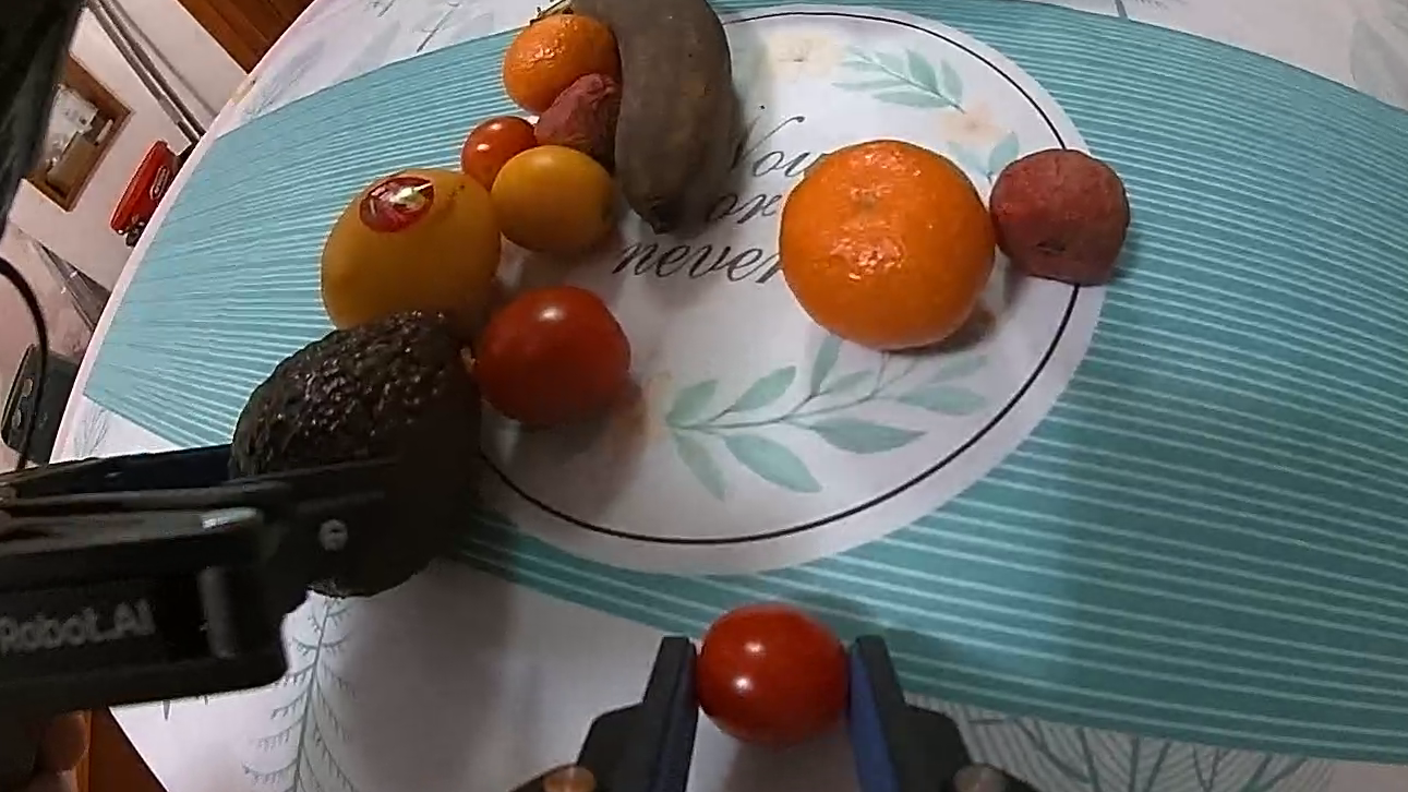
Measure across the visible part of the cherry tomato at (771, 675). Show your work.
Actual span ≈ 2.5 cm
Edges: (771, 604), (771, 745)
Span in pixels = 745 - 604 = 141 px
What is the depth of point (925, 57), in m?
0.177
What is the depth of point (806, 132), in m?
0.175
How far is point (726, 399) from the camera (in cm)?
15.3
